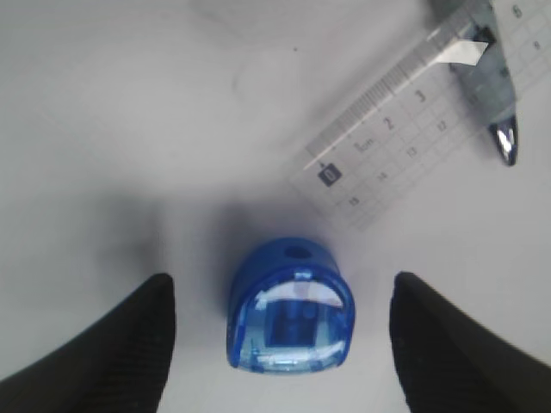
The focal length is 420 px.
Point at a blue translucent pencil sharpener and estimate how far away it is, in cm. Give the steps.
Pixel: (291, 314)
Edges: (288, 374), (294, 239)
Apparent size = sqrt((294 - 288)**2 + (374 - 239)**2) = 135 px
Actual size ~ 4.0 cm
Distance from the camera = focal length * actual size / apparent size = 420 * 4.0 / 135 = 12.4 cm
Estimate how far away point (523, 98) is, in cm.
12.1
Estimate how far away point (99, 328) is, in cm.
8.8
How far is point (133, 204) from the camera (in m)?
0.12
